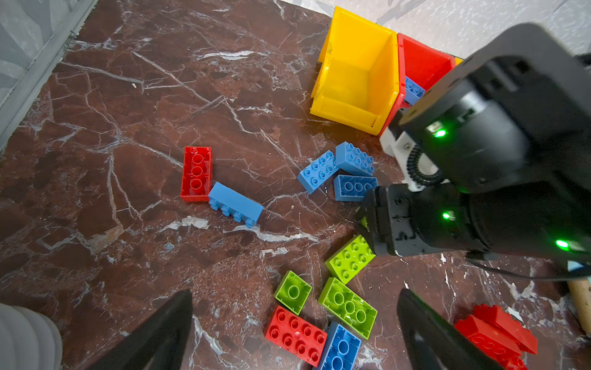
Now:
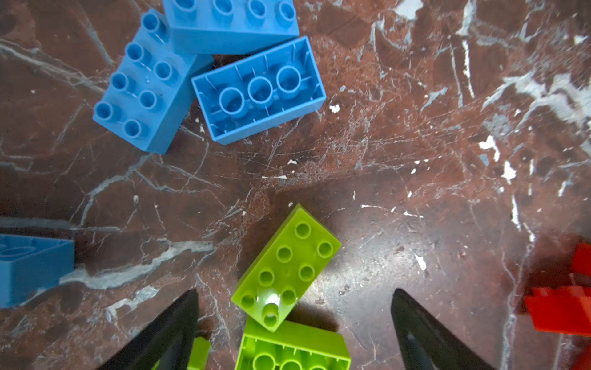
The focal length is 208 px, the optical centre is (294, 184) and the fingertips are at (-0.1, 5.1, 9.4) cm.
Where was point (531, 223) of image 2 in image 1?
[453, 286]
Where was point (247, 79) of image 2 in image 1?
[354, 182]
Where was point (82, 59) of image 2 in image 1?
[291, 151]
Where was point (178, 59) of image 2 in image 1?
[334, 167]
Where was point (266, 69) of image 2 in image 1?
[361, 181]
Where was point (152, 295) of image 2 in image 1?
[284, 252]
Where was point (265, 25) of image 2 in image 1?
[364, 169]
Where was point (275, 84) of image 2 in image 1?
[363, 187]
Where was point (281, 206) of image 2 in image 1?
[350, 234]
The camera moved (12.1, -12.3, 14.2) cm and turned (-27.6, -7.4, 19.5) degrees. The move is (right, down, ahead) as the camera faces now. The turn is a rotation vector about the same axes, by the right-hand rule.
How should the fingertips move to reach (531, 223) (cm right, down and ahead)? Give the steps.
In image 1: (453, 286)
Lens distortion: small, but non-square pixels can throw off triangulation
Depth by eye ≈ 14.5 cm
Right of the camera ≈ 16.6 cm
Down from the camera ≈ 2.5 cm
From the fingertips = (right, down, depth) - fingertips = (16.6, 2.5, 14.5) - (-0.1, 5.1, 9.4) = (16.7, -2.6, 5.1) cm
Between the fingers? no
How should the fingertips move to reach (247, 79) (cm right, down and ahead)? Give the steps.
In image 1: (354, 182)
Lens distortion: small
With the camera's turn undone = (354, 182) rotated by (27.6, 7.4, -19.5) degrees = (373, 40)
Parallax in x = 373 - 247 = 126 px
Pixels from centre = 373 - 294 = 79 px
Depth = (focal length * move right - pixels from centre * move ahead) / parallax = (208 * 12.1 - 79 * 14.2) / 126 = (2516.8 - 1121.8) / 126 = 1395 / 126 = 11.1 cm
Right of the camera ≈ -2.5 cm
Down from the camera ≈ -5.3 cm
From the fingertips = (right, down, depth) - fingertips = (-2.5, -5.3, 11.1) - (-0.1, 5.1, 9.4) = (-2.4, -10.4, 1.7) cm
Between the fingers? no
